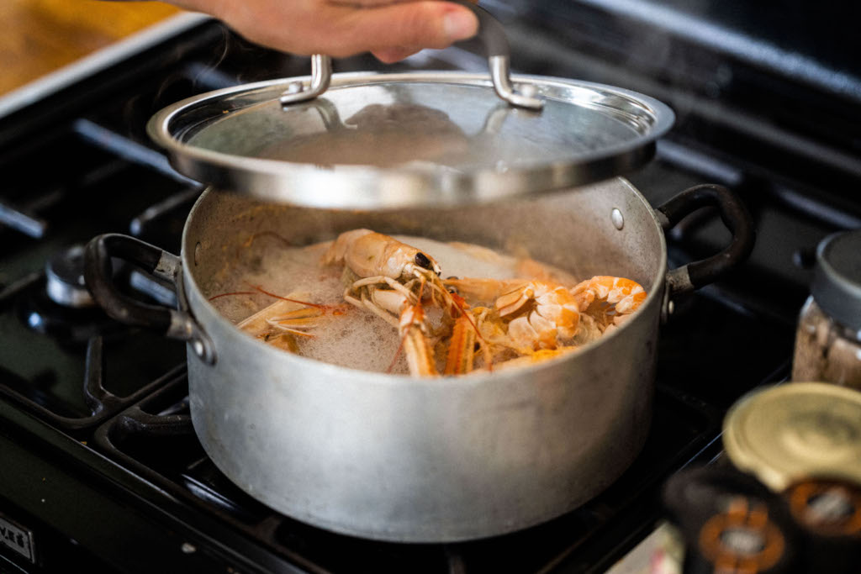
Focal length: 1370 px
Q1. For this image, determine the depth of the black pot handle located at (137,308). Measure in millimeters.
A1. That's 701mm.

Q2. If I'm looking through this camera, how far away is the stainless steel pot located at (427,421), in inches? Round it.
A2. Looks like 25in.

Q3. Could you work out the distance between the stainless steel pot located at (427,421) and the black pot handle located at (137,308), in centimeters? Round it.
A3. 17cm or so.

